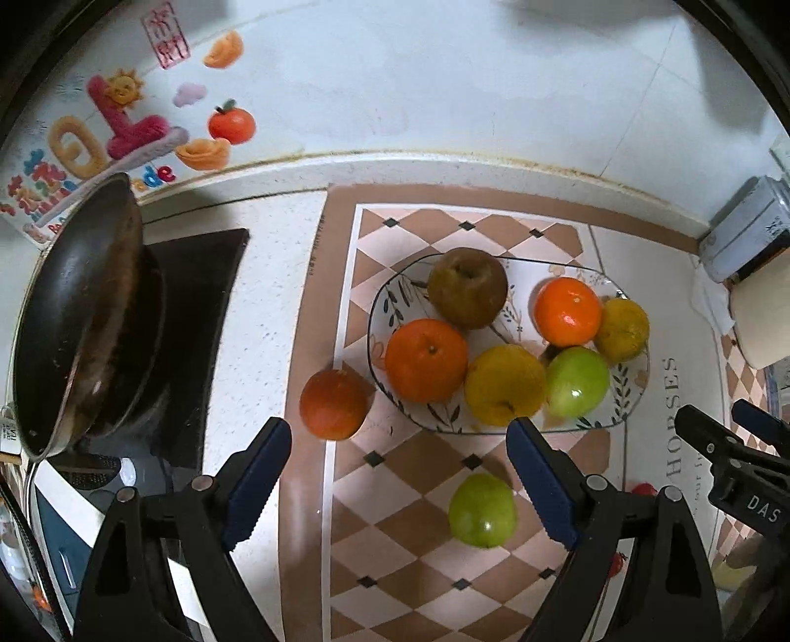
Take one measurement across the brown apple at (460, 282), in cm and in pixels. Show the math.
True size ≈ 6.3 cm
Edge pixels: (434, 264), (501, 309)
Size in the image = √((501 − 434)² + (309 − 264)²) = 81 px
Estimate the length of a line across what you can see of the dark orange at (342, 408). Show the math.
True size ≈ 5.2 cm
Edge pixels: (306, 383), (363, 422)
Size in the image = √((363 − 306)² + (422 − 383)²) = 69 px
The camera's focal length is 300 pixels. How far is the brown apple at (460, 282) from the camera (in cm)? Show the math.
Distance = focal length × true size ÷ size in the image = 300 × 6.3 ÷ 81 = 23.3 cm
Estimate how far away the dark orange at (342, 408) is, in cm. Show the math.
Distance = focal length × true size ÷ size in the image = 300 × 5.2 ÷ 69 = 22.6 cm
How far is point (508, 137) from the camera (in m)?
0.265
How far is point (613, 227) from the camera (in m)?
0.314
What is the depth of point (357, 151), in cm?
30.3
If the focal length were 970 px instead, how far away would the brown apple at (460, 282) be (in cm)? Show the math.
Distance = focal length × true size ÷ size in the image = 970 × 6.3 ÷ 81 = 75.4 cm
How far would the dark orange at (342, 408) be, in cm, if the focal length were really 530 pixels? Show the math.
Distance = focal length × true size ÷ size in the image = 530 × 5.2 ÷ 69 = 39.9 cm
